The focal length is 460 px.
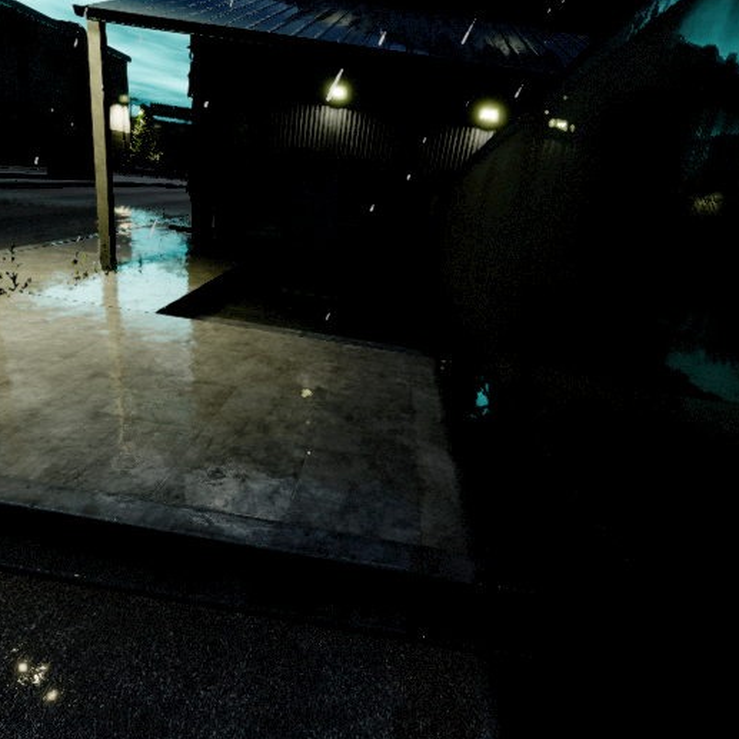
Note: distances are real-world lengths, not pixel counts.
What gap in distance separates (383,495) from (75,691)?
2.80m

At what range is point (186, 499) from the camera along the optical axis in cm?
423

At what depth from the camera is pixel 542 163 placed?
13.3ft

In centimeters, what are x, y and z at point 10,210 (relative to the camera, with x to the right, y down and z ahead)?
(-1502, -664, 1857)

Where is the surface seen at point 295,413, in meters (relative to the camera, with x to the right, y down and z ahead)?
(-0.98, 0.58, 6.00)

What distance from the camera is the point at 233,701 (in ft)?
9.84

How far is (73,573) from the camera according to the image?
3.56 metres

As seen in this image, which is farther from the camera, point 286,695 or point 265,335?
point 265,335

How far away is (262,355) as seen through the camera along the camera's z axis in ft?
25.1

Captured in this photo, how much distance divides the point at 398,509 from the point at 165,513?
214 centimetres

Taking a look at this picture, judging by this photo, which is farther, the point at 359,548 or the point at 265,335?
the point at 265,335

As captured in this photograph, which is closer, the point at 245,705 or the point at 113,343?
the point at 245,705

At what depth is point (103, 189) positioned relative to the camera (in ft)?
34.0

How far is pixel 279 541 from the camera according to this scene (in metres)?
3.91

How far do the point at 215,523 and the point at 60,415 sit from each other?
2.60m

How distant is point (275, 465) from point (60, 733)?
8.50ft

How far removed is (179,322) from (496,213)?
6023 mm

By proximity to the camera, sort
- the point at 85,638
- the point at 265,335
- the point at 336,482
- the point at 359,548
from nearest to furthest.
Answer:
the point at 85,638 < the point at 359,548 < the point at 336,482 < the point at 265,335

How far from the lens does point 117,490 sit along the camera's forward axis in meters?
4.19

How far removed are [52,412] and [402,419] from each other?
4.23 m

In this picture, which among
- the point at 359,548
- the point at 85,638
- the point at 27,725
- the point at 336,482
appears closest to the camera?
the point at 27,725

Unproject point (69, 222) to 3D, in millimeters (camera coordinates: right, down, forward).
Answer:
(-12191, -5975, 18081)

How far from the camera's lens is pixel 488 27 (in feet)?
41.8
